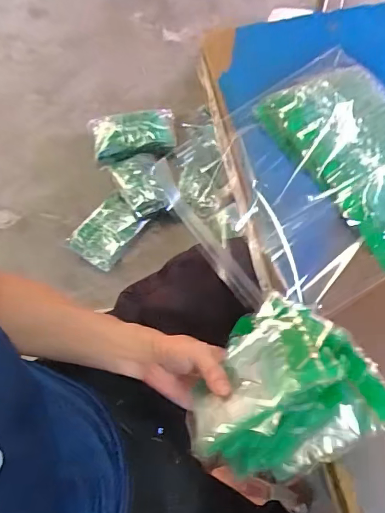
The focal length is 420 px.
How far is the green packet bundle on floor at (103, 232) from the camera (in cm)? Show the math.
Edge pixels: (127, 204), (82, 259)
Physical span: about 22.5 cm
Span in the image = sqrt((127 - 82)^2 + (259 - 204)^2) = 71 px
Depth = focal length * physical span / span in the image = 420 * 22.5 / 71 = 133.1 cm
